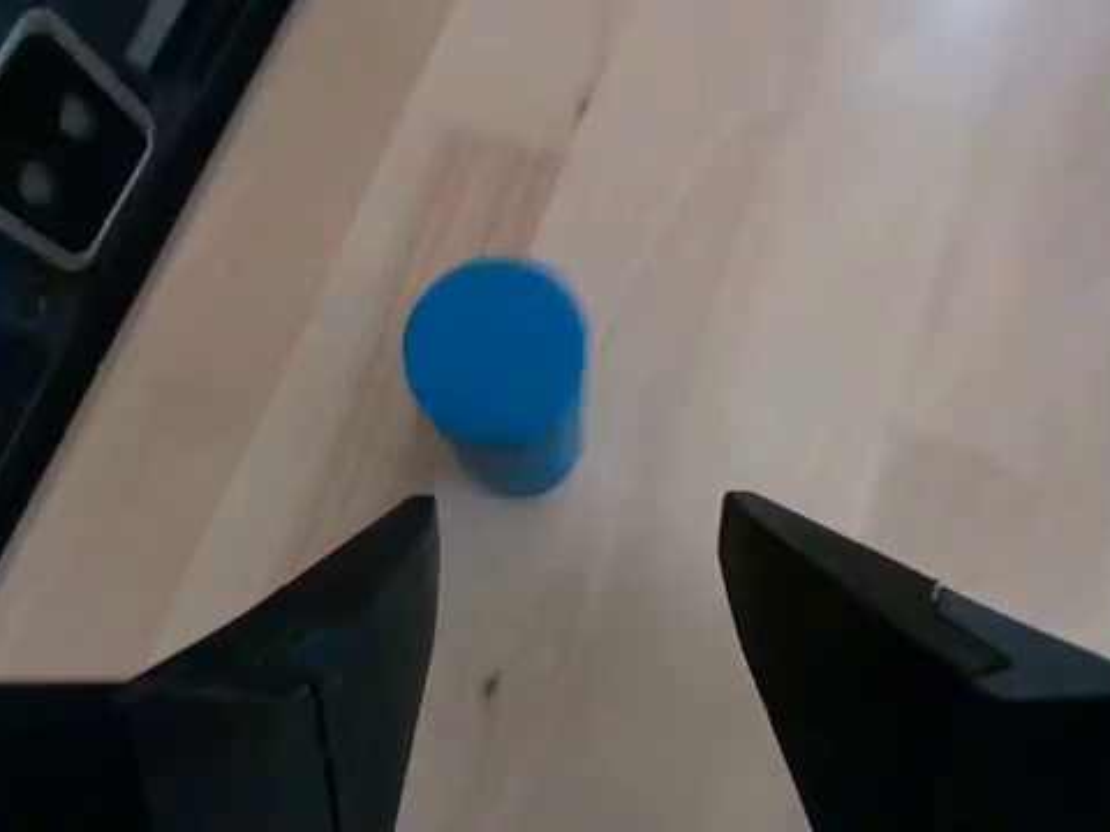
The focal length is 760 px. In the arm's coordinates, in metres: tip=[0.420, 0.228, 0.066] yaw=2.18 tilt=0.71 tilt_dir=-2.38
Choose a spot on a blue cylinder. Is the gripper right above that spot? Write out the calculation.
Blue cylinder: pixel (496, 370)
Spot straight below the gripper: (592, 597)
Gap right in the image ≈ -0.013 m
Gap up in the image ≈ 0.029 m
Image right, in the arm's axes = (cos(yaw), sin(yaw)) = (cos(2.18), sin(2.18)) = (-0.572, 0.820)
Image up, in the arm's axes = (-sin(yaw), cos(yaw)) = (-0.820, -0.572)
Move = gap right × image right + gap up × image up = -0.013 × (-0.572, 0.820) + 0.029 × (-0.820, -0.572) = (-0.016, -0.027) m
Goal = tip + move = (0.420, 0.228) + (-0.016, -0.027) = (0.404, 0.201) m
Distance to move = √((-0.016)² + (-0.027)²) = 0.031 m
Lined up (within 0.02 m)? 0.031 ≥ 0.02, so no
